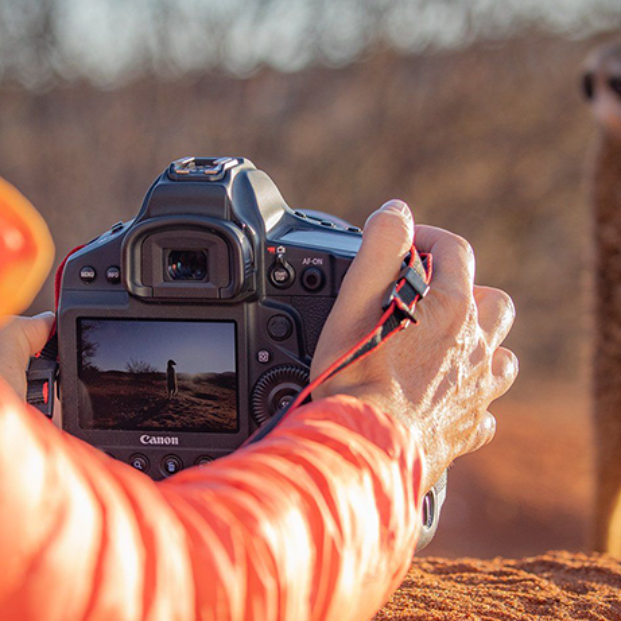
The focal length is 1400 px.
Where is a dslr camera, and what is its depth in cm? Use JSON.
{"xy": [193, 319], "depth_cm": 59.2}
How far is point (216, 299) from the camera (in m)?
0.591
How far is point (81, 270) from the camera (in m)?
0.605
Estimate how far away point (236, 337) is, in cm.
59.4
